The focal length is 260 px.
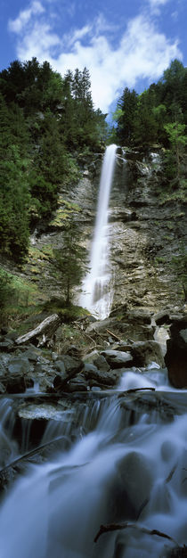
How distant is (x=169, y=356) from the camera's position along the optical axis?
4.80m

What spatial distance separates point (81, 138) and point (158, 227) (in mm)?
11210

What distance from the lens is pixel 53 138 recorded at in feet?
63.2

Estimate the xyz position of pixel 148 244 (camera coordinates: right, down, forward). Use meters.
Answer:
(3.45, -2.16, 16.45)

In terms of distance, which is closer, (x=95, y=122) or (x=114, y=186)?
(x=114, y=186)

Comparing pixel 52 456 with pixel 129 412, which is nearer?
pixel 52 456

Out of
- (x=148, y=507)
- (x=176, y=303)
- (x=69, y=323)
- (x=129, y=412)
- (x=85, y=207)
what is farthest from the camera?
(x=85, y=207)

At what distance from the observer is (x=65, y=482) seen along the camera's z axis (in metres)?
2.39

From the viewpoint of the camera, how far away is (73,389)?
3771 millimetres

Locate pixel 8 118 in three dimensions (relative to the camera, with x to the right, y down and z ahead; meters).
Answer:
(-5.95, -11.24, 18.23)

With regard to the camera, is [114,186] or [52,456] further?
[114,186]

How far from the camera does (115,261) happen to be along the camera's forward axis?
15938mm

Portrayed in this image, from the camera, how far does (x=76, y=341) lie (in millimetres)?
7000

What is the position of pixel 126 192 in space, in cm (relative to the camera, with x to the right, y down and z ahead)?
(249, -658, 1997)

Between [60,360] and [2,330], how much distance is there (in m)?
2.54

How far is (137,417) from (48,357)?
10.1 ft

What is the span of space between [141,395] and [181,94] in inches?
1178

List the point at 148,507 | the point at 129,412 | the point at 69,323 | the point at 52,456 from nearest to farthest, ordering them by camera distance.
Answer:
the point at 148,507 < the point at 52,456 < the point at 129,412 < the point at 69,323

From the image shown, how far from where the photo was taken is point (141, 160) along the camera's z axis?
2102cm

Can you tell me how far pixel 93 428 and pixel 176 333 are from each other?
8.10 feet

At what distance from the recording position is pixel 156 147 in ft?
70.5

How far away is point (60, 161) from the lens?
18172 mm

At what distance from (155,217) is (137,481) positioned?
1717cm
